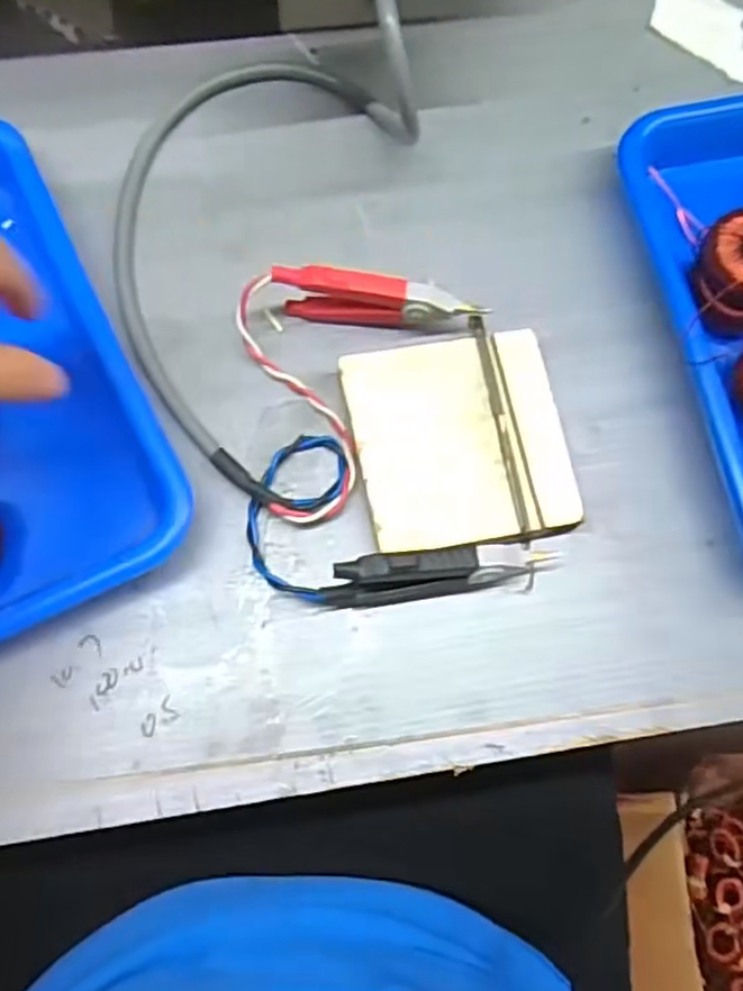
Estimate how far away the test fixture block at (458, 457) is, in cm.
35.4
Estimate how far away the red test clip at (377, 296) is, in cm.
36.3
